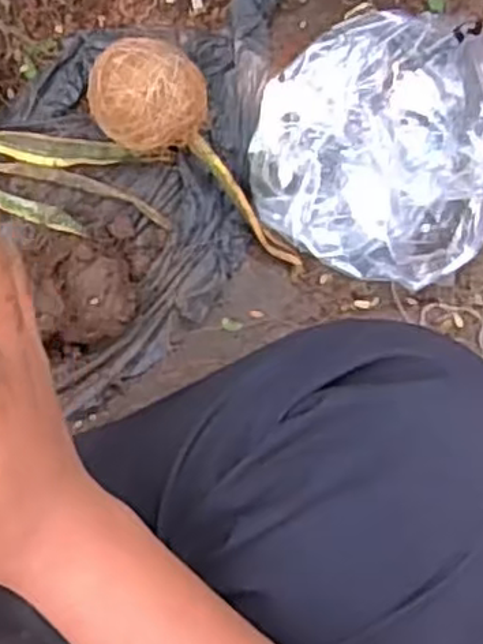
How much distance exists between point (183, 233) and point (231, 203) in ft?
0.14

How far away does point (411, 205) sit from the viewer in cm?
64.3

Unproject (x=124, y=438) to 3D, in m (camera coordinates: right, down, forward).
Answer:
(-0.066, 0.065, 0.480)

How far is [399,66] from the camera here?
661 millimetres

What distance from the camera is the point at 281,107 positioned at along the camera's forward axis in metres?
0.65

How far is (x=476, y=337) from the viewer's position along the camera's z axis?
2.139ft

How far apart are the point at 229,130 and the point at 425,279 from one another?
0.602 feet

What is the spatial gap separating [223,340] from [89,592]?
1.045 ft

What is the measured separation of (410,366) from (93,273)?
0.28 metres

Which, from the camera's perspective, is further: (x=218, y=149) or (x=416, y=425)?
(x=218, y=149)

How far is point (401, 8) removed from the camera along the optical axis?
0.68 m

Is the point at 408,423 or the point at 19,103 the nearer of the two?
the point at 408,423

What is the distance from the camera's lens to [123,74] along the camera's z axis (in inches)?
22.35

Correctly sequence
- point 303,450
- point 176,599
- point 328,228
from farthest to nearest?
point 328,228, point 303,450, point 176,599

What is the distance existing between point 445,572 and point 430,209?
33.6cm

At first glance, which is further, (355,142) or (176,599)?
(355,142)

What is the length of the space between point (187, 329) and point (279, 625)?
293 millimetres

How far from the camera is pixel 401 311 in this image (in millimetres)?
657

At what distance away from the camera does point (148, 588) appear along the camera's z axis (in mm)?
338

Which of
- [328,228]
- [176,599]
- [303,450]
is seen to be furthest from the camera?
[328,228]

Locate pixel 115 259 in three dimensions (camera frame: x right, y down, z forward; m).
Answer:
(-0.090, -0.044, 0.599)

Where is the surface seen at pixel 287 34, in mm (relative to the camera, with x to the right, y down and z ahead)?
(35, -225, 659)

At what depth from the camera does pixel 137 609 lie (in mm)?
336
